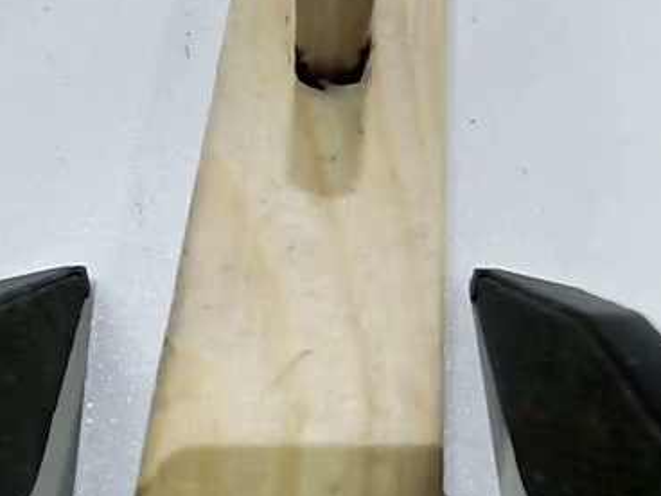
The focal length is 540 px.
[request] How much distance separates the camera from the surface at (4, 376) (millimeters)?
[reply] 71mm
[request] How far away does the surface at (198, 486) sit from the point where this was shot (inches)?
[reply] 2.7in
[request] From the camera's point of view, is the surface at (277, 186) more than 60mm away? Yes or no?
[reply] Yes
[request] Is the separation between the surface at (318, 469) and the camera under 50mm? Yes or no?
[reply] No
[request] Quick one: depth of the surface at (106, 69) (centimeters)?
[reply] 10.9cm
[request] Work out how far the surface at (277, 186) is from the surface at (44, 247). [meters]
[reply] 0.046m
